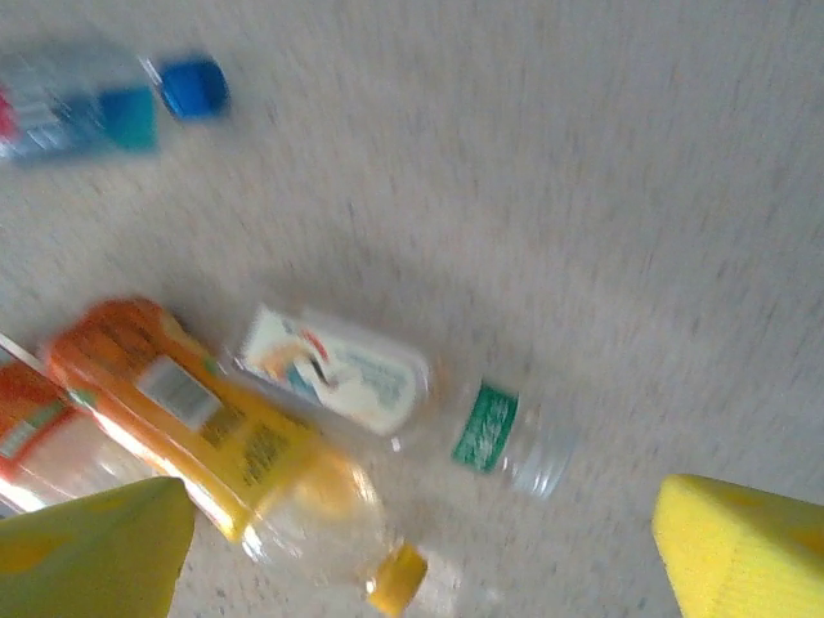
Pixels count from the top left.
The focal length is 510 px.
With the camera turning leftward, would whatever is at the centre of the current view leave the shot earlier or later than the bottle at (75, 97)? Return JSON.
=> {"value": "earlier"}
Is the gripper's right side, from the camera's view, the side facing the bottle at (75, 97)? Return JSON.
=> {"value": "no"}
